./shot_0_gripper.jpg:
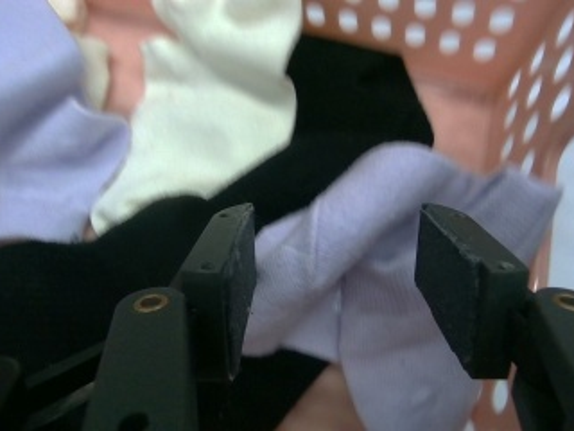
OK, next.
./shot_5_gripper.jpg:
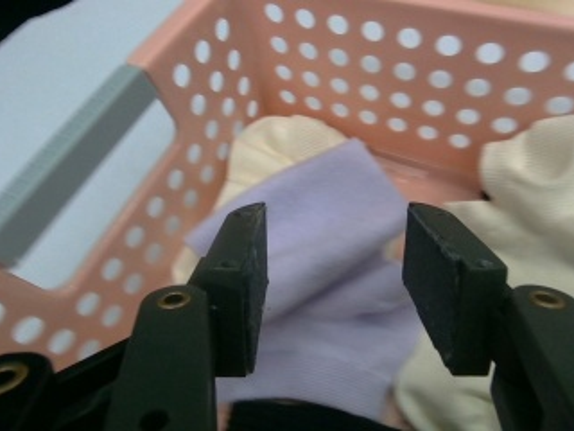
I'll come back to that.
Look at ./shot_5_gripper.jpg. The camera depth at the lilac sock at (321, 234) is 0.146 metres.
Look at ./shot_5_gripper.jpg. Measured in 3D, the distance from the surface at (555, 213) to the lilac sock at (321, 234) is 0.083 metres.
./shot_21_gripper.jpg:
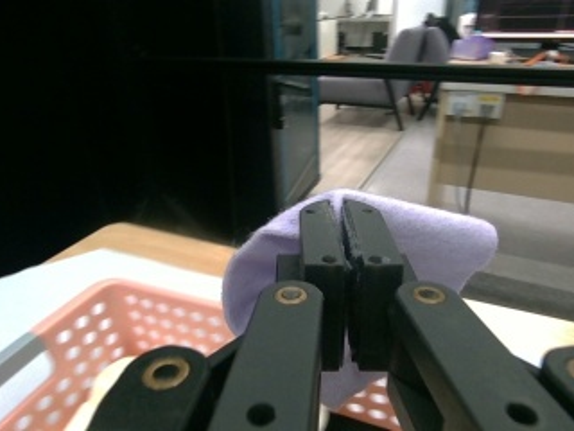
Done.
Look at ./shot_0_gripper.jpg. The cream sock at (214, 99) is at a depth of 0.156 metres.
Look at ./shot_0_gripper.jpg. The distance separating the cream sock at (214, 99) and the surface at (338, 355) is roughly 0.108 metres.
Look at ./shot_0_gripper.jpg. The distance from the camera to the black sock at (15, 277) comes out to 0.156 metres.
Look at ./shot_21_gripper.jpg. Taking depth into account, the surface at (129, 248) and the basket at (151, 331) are 0.256 metres apart.
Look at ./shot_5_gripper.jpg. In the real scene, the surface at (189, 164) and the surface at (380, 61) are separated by 0.094 metres, point to point.
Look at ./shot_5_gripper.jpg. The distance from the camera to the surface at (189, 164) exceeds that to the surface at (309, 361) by 0.024 metres.
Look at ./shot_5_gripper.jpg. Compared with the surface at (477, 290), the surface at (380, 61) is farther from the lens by 0.092 metres.
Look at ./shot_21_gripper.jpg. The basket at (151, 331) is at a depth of 0.312 metres.
